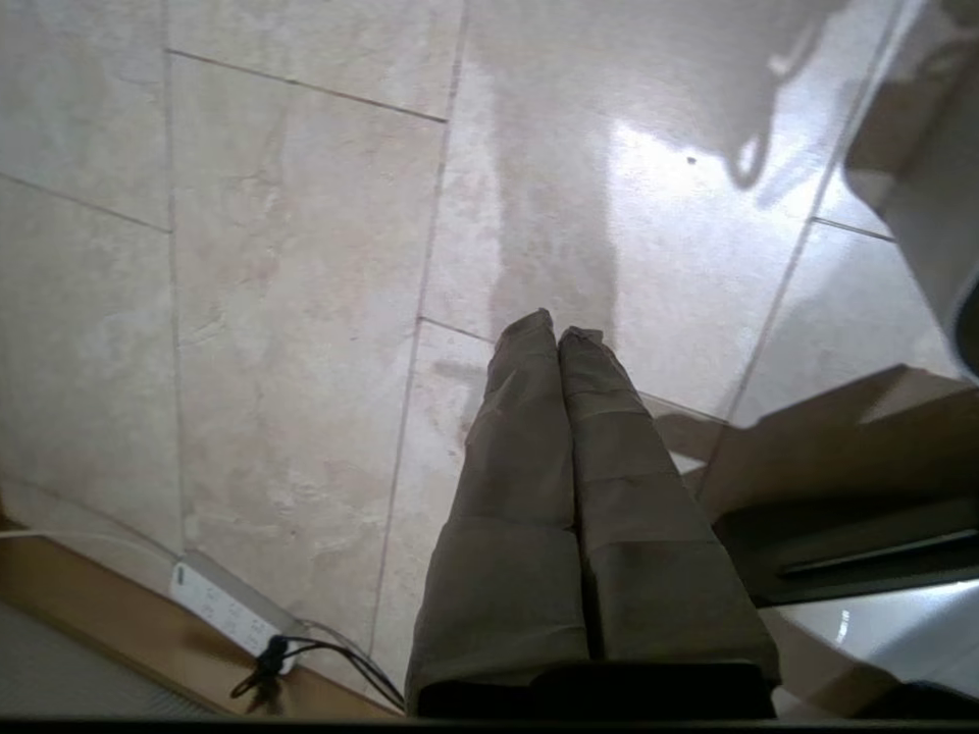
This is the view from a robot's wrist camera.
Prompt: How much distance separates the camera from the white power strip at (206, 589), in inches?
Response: 40.2 in

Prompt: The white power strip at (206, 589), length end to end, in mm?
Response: 194 mm

